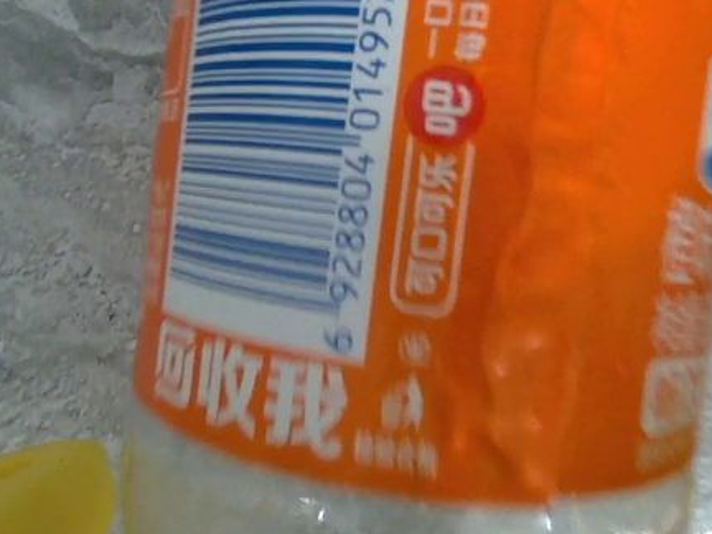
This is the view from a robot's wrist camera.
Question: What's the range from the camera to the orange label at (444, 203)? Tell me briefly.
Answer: Around 51 millimetres.

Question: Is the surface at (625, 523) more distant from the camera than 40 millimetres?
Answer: yes

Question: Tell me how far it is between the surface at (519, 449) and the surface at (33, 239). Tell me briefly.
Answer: Best guess: 99 millimetres.

